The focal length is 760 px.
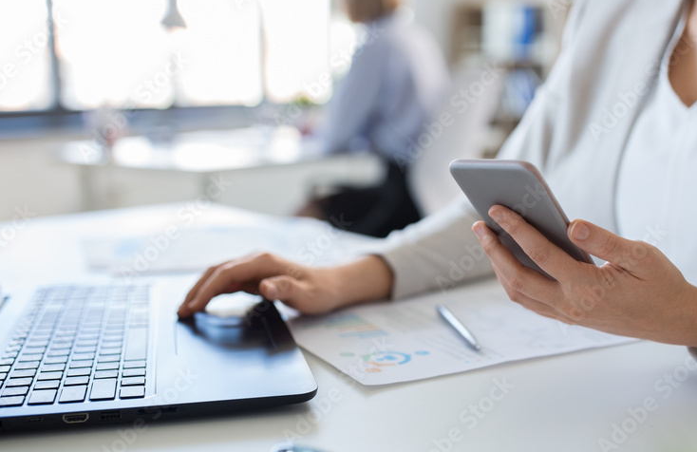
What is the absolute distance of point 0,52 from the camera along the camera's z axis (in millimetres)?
3896

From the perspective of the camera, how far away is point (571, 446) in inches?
22.3

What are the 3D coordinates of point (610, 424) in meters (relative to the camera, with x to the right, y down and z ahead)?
(0.21, 0.16, 0.60)

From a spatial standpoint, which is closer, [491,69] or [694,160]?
[694,160]

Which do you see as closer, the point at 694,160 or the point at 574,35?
the point at 694,160

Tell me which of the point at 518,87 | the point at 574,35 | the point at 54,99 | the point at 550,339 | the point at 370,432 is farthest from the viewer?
the point at 518,87

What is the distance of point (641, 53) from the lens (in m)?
1.08

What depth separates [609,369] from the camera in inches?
28.6

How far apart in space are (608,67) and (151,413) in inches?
33.3

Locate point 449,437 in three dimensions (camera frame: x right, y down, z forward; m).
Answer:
(0.08, 0.16, 0.58)

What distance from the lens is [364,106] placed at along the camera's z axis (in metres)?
3.29

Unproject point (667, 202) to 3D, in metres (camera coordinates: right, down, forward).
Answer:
(0.43, -0.03, 1.01)

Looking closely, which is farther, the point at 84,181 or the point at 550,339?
the point at 84,181

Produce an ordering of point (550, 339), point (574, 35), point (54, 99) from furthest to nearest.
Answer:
1. point (54, 99)
2. point (574, 35)
3. point (550, 339)

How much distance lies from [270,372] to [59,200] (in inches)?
146

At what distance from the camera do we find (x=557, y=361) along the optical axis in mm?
750

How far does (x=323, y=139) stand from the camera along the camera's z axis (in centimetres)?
352

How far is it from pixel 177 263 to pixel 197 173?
65.8 inches

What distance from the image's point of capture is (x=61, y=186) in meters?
4.09

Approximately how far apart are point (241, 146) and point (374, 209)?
77cm

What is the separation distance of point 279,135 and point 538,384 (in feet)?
10.8

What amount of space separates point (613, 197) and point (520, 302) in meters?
0.39

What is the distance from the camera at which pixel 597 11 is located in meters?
1.15
